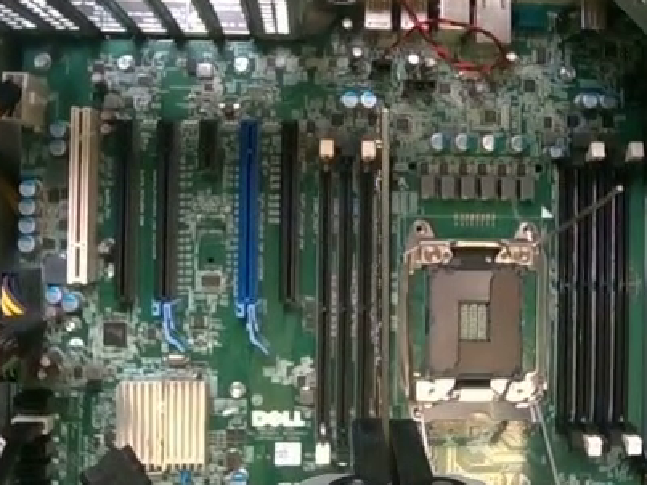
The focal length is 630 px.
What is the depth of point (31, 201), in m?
0.308
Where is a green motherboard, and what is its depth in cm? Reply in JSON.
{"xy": [291, 204], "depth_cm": 31.7}
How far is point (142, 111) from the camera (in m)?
0.321
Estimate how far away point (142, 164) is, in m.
0.320
